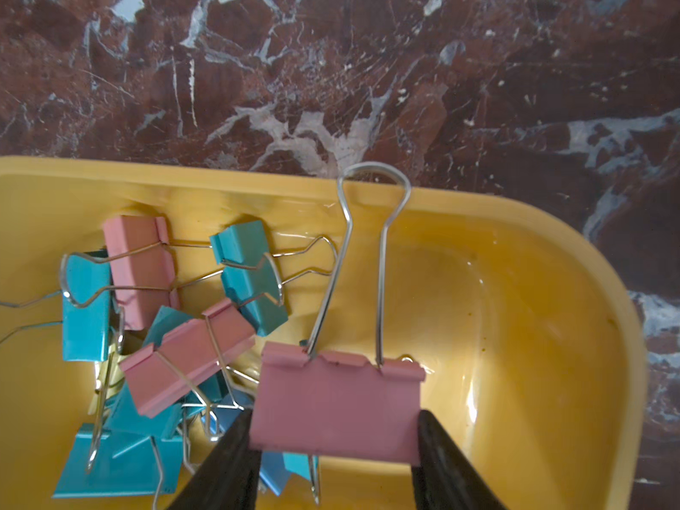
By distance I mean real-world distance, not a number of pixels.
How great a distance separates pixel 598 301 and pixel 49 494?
23.5cm

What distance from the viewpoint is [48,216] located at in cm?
12.5

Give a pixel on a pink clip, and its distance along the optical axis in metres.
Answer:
(335,397), 0.087 metres

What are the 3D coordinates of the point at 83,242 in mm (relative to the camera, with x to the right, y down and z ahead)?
(-135, -6, 148)

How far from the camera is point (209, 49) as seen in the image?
149 mm

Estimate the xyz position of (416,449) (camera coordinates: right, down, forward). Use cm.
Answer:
(2.2, 5.3, 8.5)

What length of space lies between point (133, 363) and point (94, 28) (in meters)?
0.169

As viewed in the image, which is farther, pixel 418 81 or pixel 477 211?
pixel 418 81

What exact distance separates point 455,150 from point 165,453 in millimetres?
200

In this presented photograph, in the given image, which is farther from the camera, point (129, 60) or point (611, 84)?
point (129, 60)

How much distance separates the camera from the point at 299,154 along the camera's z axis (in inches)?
5.86

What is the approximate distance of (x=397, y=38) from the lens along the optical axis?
14.0cm

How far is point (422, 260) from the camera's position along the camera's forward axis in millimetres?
143

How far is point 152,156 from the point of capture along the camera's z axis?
0.514ft

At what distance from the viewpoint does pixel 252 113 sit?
5.88 inches

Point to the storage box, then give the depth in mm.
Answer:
(532,211), 79 mm

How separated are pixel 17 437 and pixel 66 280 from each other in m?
0.071

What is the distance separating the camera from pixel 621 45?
0.132 m
